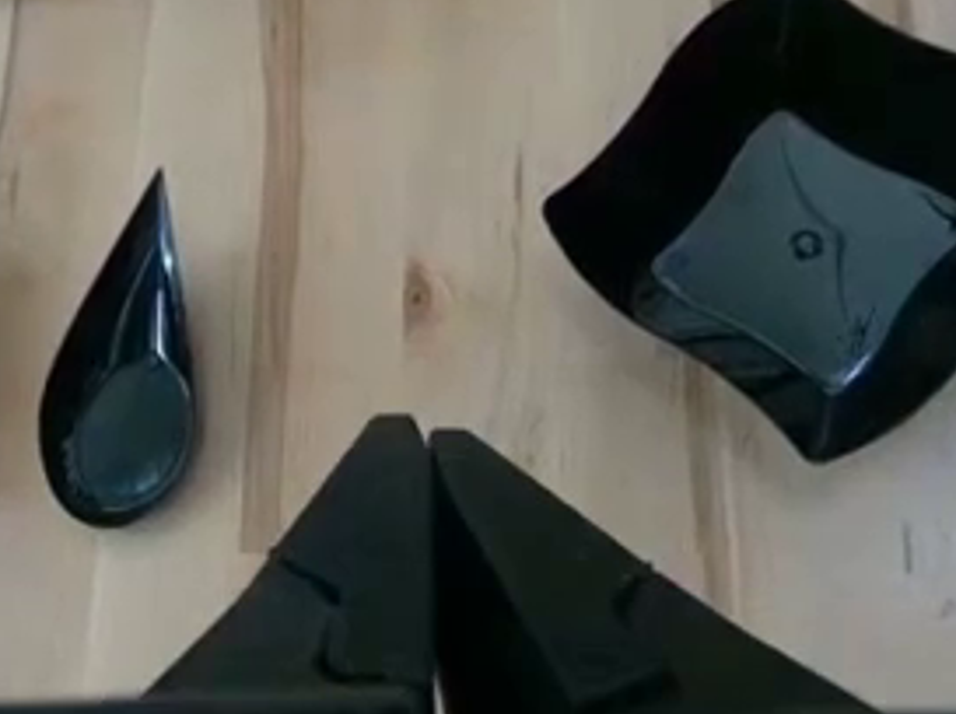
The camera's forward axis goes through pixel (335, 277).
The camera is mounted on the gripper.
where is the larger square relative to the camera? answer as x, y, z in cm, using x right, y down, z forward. (11.5, -0.6, 26.4)
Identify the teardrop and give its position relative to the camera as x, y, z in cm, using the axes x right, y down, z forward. (-5.9, 2.1, 31.6)
